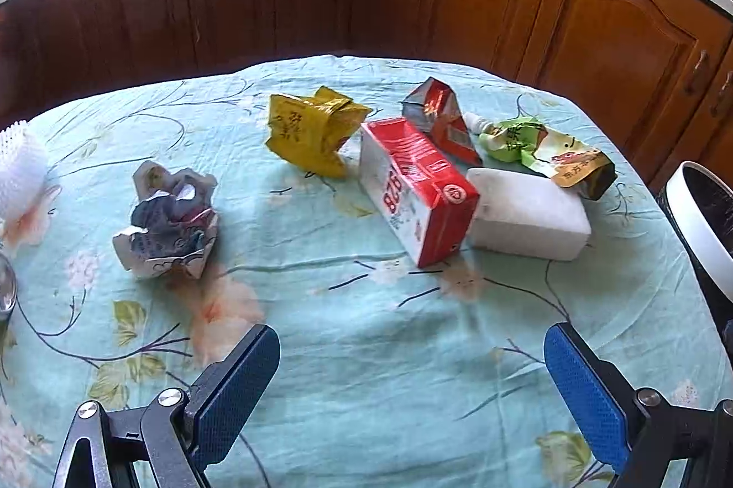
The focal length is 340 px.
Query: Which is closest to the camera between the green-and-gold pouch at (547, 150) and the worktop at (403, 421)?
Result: The worktop, I think.
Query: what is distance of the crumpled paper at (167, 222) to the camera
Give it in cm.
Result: Its depth is about 14.8 centimeters.
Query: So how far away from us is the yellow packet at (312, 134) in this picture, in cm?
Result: It's about 21.1 centimeters away.
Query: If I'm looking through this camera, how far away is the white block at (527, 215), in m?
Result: Looks like 0.195 meters.
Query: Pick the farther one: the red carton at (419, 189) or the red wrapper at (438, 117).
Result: My answer is the red wrapper.
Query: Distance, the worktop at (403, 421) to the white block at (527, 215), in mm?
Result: ~133 millimeters
